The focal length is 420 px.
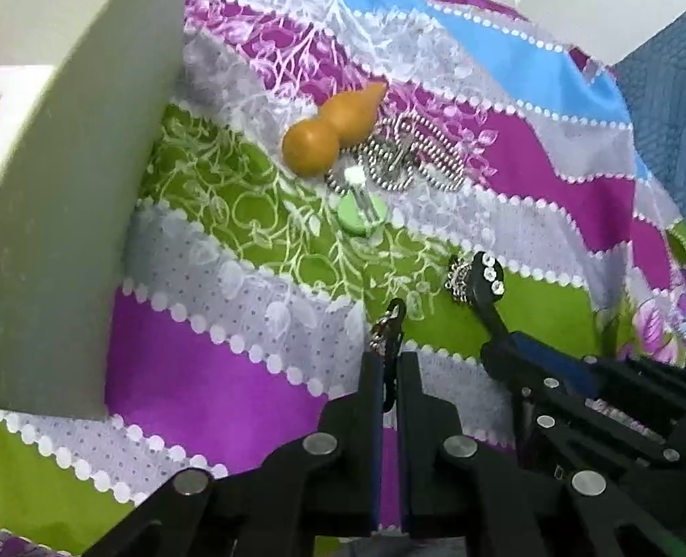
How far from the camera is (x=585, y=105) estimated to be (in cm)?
27.9

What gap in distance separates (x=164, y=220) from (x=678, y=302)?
0.378 metres

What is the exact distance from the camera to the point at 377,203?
0.658 ft

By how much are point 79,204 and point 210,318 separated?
0.073 m

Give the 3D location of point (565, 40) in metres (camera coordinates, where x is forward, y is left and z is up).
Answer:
(0.493, -0.334, 0.367)

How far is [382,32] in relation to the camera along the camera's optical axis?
0.848 feet

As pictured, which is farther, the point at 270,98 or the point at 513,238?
the point at 513,238

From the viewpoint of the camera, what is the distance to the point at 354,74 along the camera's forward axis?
23.8 centimetres

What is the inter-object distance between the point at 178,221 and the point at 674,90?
1.494 feet

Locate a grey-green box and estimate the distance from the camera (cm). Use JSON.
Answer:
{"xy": [55, 191], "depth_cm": 7.8}

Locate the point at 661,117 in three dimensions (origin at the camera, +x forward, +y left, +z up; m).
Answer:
(0.309, -0.324, 0.164)

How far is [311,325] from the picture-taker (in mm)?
163

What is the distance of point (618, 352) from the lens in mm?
222

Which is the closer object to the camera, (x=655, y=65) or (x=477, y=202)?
(x=477, y=202)

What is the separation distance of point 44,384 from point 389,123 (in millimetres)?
220

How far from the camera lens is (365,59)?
0.249m

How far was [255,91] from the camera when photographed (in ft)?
0.638

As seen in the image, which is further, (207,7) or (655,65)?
(655,65)

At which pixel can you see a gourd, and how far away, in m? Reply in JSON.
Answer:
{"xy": [332, 130], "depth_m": 0.185}
